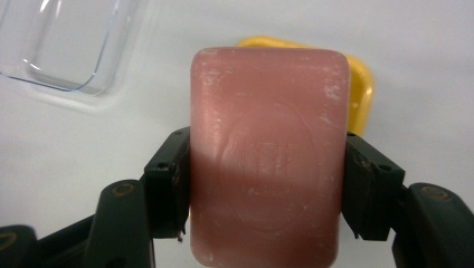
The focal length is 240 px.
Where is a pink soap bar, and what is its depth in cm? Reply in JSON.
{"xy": [271, 92], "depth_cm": 7.0}
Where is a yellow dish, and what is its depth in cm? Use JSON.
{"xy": [361, 75], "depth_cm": 14.5}
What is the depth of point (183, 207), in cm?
7.4
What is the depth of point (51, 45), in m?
0.219
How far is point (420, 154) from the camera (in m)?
0.169
